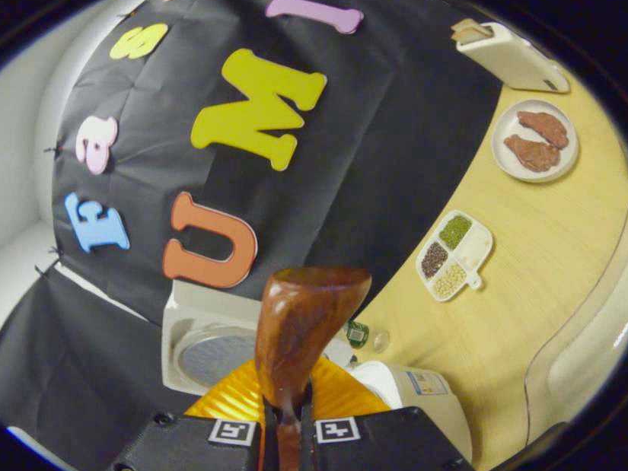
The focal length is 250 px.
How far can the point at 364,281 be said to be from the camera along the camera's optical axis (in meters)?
0.075

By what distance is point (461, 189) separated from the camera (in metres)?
0.467

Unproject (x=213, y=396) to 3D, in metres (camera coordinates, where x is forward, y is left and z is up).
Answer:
(0.075, 0.040, -0.078)

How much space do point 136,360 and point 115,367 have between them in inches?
5.72

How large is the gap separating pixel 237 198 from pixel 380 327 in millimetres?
545

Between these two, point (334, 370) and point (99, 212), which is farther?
point (99, 212)

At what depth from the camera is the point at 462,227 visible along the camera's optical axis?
0.408m

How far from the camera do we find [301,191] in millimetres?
674

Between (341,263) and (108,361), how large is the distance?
97.7 cm

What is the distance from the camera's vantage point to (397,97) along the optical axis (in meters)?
0.543

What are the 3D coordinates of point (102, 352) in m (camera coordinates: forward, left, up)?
(0.547, 0.784, -0.490)

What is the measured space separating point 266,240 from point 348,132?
0.422 metres

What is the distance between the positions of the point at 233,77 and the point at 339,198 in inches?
19.69

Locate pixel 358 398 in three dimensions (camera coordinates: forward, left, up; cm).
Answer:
(8.1, -2.2, -7.8)

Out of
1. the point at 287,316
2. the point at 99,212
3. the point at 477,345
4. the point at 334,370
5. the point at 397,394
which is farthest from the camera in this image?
the point at 99,212

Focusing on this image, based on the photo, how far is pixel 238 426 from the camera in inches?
2.08

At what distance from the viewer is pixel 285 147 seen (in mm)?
622

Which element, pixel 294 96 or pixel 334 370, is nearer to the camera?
pixel 334 370

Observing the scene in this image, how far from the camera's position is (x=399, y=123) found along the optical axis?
0.581 m

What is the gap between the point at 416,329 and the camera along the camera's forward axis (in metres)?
0.427

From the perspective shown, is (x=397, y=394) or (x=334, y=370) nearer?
(x=334, y=370)

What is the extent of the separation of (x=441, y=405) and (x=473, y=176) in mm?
485

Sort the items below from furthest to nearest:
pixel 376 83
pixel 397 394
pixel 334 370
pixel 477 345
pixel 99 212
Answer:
pixel 99 212 > pixel 376 83 > pixel 477 345 > pixel 397 394 > pixel 334 370
